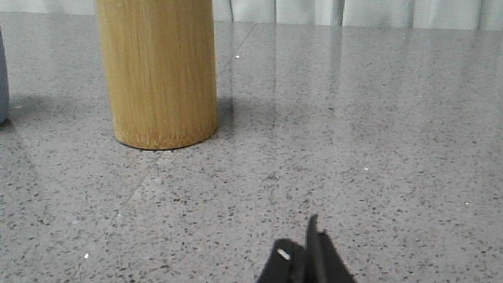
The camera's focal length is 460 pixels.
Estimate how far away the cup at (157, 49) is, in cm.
31.9
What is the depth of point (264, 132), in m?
0.374
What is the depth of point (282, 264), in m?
0.097
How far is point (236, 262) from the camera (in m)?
0.234
